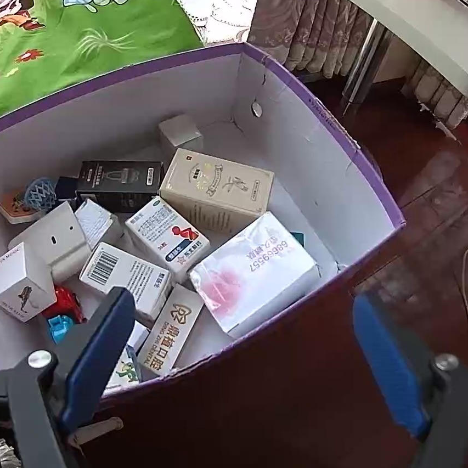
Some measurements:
Prompt: Suppose two copies of the white box at (22, 288) slid sideways at the same speed in opposite directions. Which way, right or left, is the one that exits the photo last going? Answer in JSON.
Response: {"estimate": "right"}

Prompt: With 12 o'clock as straight ahead, which is closer to the direction of the white box at (22, 288) for a viewer in front of the camera looking back at it: 9 o'clock or 3 o'clock? Answer in JSON.
Response: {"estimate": "3 o'clock"}

Prompt: A vertical line starts at the photo's centre and slides sideways. To reach a side edge without ever crossing the black box at (123, 186), which way should it slide, right or left? Answer in JSON.
Response: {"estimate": "right"}

